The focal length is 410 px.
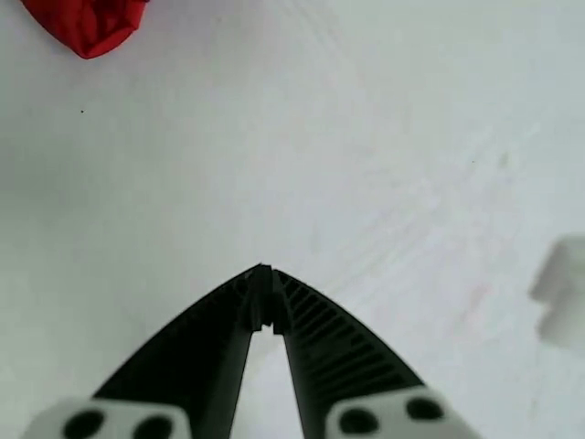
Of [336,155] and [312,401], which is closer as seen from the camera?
[312,401]

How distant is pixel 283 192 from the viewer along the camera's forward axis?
0.222 metres

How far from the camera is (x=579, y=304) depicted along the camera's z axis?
24.1 centimetres

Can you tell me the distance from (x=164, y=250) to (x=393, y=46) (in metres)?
0.161

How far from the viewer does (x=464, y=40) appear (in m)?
0.215

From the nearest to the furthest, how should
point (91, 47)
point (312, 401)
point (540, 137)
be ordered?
point (312, 401) → point (91, 47) → point (540, 137)

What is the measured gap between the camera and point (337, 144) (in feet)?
0.720

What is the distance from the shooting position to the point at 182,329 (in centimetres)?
10.1

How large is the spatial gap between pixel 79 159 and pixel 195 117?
6.3cm

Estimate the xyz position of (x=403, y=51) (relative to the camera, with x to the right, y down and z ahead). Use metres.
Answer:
(0.057, -0.087, 0.214)

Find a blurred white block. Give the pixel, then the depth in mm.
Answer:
[560,292], 239 mm

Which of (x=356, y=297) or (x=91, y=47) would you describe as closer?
(x=91, y=47)

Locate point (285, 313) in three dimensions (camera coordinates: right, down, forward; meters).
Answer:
(-0.002, 0.025, 0.110)

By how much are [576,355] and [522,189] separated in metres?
0.107

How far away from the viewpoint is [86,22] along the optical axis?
18.7 centimetres

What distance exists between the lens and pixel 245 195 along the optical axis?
0.221 m

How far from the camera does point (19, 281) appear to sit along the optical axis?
0.724 ft

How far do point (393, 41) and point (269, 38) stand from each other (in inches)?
2.51

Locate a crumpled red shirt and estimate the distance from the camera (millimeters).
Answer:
[87, 24], 188 millimeters
